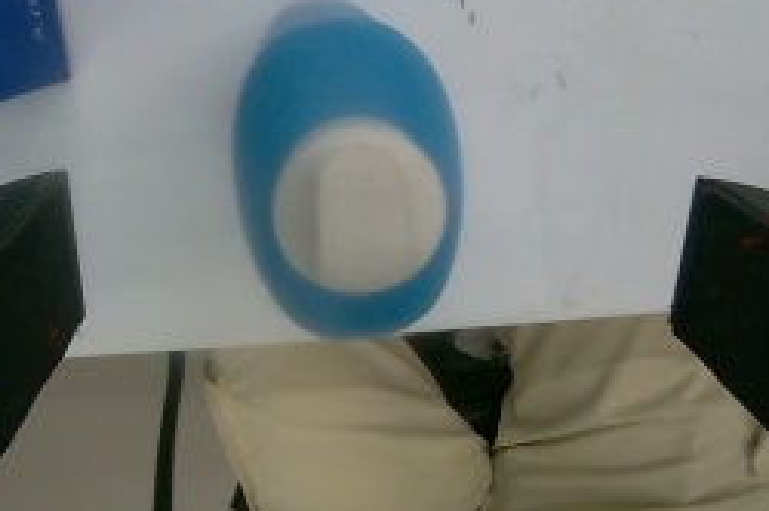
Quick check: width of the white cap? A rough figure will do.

31 millimetres.

